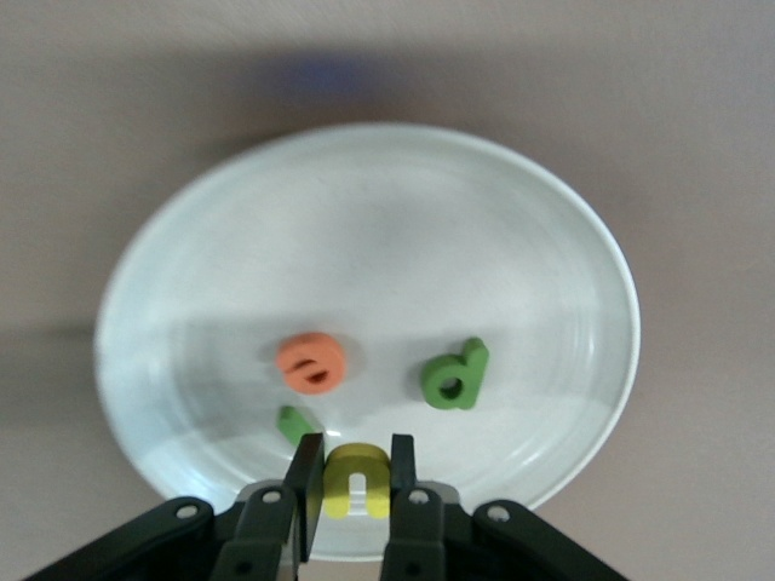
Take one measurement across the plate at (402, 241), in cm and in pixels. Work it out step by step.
Actual size: about 18.3 cm
Opposite edges: (99, 318), (638, 316)
Apparent size = sqrt((638 - 99)^2 + (318 - 316)^2) = 539 px
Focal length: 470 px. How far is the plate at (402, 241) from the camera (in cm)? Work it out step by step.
Distance = focal length * actual size / apparent size = 470 * 18.3 / 539 = 16.0 cm
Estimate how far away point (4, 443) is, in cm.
20.5
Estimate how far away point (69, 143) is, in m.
0.15
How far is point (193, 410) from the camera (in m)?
0.19
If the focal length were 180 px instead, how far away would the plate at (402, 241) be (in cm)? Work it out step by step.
Distance = focal length * actual size / apparent size = 180 * 18.3 / 539 = 6.1 cm
